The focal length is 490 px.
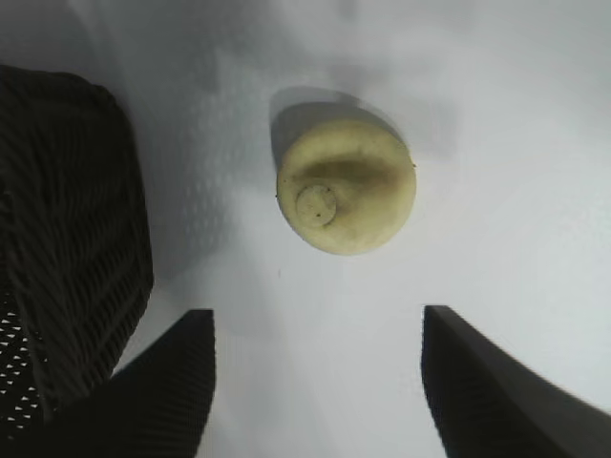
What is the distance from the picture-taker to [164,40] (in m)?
0.23

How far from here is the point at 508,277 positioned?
21.8 cm

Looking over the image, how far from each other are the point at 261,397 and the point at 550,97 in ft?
0.66

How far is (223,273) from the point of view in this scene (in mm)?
250

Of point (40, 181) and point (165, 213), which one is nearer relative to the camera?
point (40, 181)

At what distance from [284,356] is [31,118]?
160 millimetres

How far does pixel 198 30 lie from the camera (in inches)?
8.79

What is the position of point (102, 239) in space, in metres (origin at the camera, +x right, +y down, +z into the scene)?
(-0.086, 0.009, 0.205)

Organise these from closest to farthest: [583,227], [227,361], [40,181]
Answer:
[40,181] → [583,227] → [227,361]

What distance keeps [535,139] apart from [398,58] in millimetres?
66

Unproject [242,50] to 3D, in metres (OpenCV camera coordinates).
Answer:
(-0.030, -0.076, 0.221)

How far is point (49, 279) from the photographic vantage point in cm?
17.2

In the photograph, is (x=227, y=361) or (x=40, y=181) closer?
(x=40, y=181)

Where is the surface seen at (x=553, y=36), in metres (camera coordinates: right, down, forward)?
(0.095, -0.071, 0.193)

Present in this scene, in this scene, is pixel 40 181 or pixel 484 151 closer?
pixel 40 181

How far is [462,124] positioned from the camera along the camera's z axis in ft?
0.68

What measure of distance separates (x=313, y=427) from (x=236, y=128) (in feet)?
0.53

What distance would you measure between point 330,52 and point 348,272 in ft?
0.33

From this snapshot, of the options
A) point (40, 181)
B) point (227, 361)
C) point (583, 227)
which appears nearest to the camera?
point (40, 181)

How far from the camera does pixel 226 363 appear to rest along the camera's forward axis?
0.26 m

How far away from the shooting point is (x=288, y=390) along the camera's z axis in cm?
25.8

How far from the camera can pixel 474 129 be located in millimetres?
207

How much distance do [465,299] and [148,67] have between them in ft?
0.60
